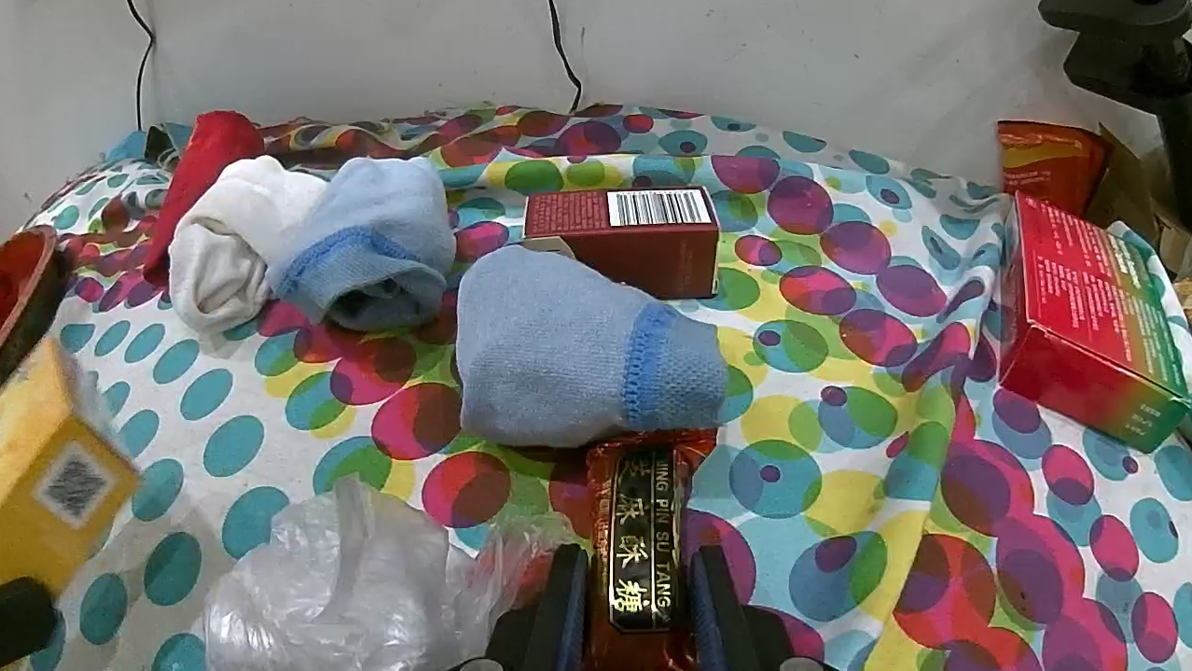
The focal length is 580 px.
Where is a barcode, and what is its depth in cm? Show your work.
Pixel: (630, 208)
Edge pixels: (608, 208), (706, 205)
Size in pixels = √((706 - 608)² + (208 - 205)²) = 98 px
Real size ≈ 3.2 cm
Depth = focal length × real size / size in pixels = 580 × 3.2 / 98 = 18.9 cm
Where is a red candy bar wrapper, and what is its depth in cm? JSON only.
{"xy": [640, 655], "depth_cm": 10.7}
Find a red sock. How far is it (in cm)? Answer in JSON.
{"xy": [226, 136], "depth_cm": 20.1}
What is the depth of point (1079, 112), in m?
0.216
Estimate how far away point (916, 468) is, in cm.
13.0
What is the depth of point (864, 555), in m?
0.121
